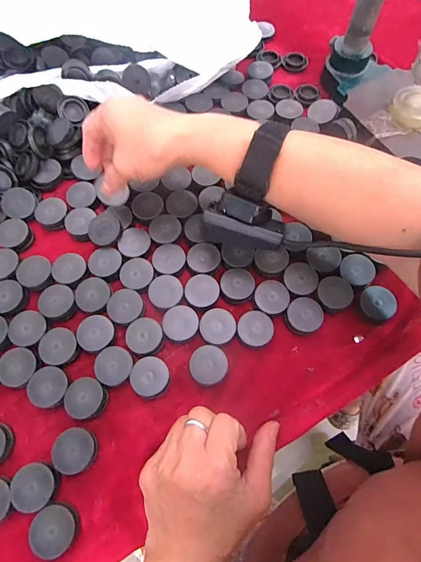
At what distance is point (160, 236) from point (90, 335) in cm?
11.7

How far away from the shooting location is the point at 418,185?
21.0 cm

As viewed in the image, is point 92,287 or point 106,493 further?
point 92,287

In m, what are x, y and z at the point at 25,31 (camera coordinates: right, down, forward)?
(-0.198, -0.266, 0.361)

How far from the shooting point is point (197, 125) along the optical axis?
0.835 ft

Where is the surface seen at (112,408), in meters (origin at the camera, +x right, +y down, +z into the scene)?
(-0.084, 0.110, 0.293)

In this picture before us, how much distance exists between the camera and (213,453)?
0.235m

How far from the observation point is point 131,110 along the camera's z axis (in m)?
0.264

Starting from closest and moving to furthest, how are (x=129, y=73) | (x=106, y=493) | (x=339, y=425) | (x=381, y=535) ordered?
1. (x=381, y=535)
2. (x=106, y=493)
3. (x=129, y=73)
4. (x=339, y=425)

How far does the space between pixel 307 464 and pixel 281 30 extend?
3.130ft

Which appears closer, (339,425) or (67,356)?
(67,356)

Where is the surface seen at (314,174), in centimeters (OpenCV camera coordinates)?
(7.2, -7.4, 23.5)

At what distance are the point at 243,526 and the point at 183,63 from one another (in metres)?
0.471

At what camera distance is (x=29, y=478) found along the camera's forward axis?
10.44 inches

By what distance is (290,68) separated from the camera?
0.444 meters

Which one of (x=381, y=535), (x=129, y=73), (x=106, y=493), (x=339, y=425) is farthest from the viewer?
(x=339, y=425)

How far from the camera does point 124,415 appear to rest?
11.48 inches

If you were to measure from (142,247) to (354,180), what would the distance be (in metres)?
0.203

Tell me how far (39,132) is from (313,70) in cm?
35.1

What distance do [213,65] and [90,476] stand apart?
0.451m

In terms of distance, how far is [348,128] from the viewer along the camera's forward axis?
370 mm

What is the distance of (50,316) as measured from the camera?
12.38 inches

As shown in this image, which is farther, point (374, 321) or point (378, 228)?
point (374, 321)
